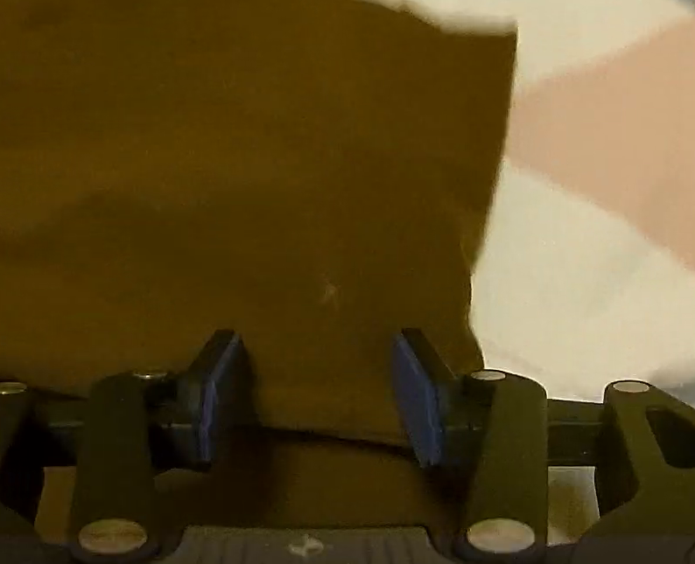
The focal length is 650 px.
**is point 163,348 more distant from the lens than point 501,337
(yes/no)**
No

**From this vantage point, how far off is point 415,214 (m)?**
0.183 m

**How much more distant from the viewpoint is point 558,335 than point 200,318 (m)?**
0.033 m

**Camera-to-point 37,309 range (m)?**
0.161 m

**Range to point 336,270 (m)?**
0.165 m

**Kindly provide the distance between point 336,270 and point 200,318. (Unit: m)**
0.036 m

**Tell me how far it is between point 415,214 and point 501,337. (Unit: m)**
0.046 m

